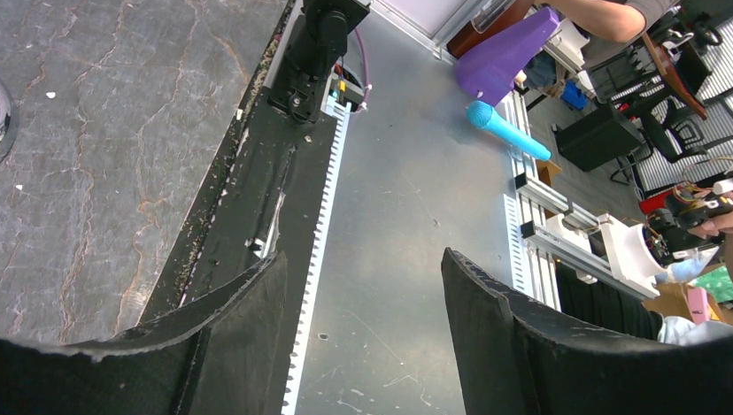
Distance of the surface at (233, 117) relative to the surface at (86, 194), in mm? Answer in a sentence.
A straight line from the surface at (86, 194) to the surface at (233, 117) would be 177 mm long.
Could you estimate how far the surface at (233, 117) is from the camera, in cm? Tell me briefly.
The depth of the surface at (233, 117) is 45.7 cm.
